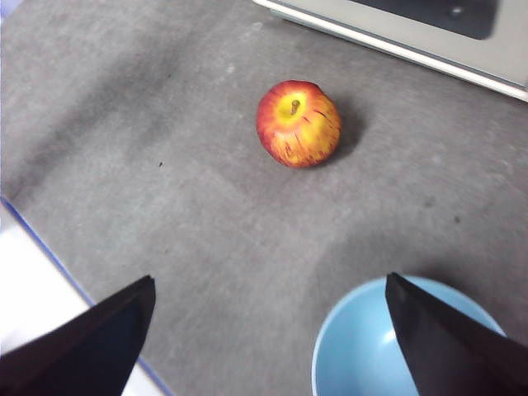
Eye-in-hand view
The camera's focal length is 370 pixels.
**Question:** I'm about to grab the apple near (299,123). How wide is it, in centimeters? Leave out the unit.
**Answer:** 7.9

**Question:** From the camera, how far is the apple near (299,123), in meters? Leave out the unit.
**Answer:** 0.308

